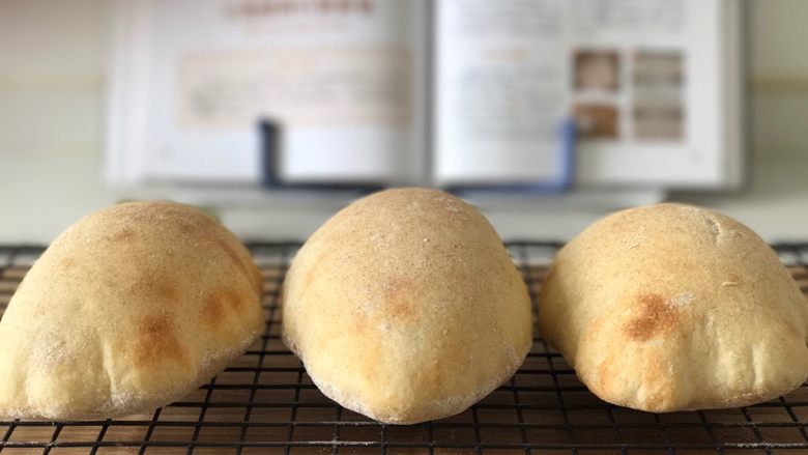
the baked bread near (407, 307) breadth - 0.110 m
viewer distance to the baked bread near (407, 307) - 0.475 m
